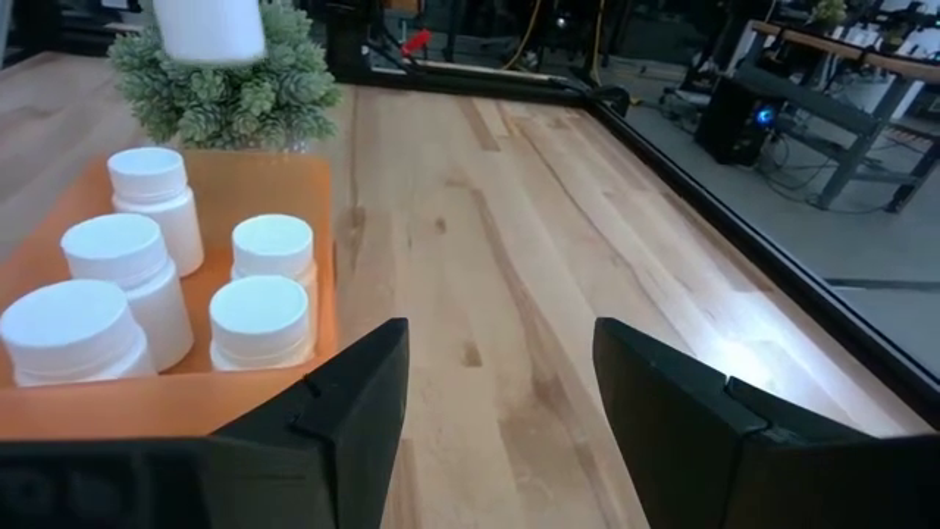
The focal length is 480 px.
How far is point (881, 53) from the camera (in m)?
2.679
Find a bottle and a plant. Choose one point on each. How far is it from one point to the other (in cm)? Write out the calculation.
Bottle: pixel (144, 169), depth: about 25.5 cm
Plant: pixel (232, 108), depth: about 31.7 cm
Gap across the image: about 5.6 cm
Depth gap = 31.7 - 25.5 = 6.2 cm
Distance = sqrt(gap across the image^2 + depth gap^2) = sqrt(5.6^2 + 6.2^2) = 8.4 cm
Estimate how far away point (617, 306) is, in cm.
34.3
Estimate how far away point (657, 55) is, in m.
4.625
